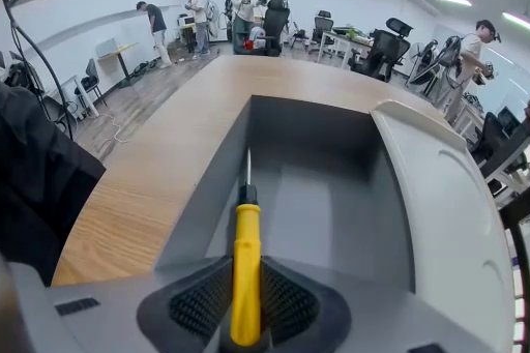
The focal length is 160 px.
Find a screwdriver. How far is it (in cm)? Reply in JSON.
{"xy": [246, 310], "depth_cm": 8.6}
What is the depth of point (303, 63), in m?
0.40
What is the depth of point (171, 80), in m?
2.33
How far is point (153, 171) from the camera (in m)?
0.17
